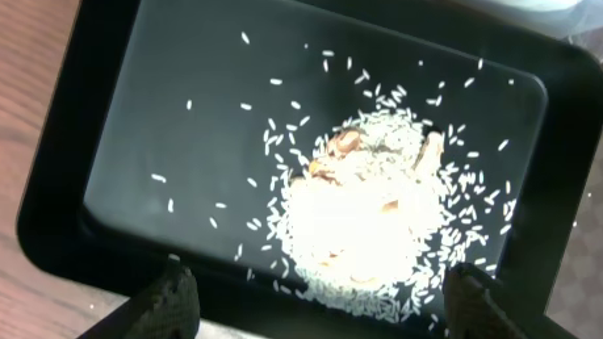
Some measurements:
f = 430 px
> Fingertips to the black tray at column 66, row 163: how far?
The black tray at column 66, row 163 lies roughly 193 mm from the fingertips.
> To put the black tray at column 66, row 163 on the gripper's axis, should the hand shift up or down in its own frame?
To aim directly at the black tray at column 66, row 163, the end effector must shift, in its own frame, down.
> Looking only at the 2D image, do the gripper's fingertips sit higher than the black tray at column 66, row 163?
No.
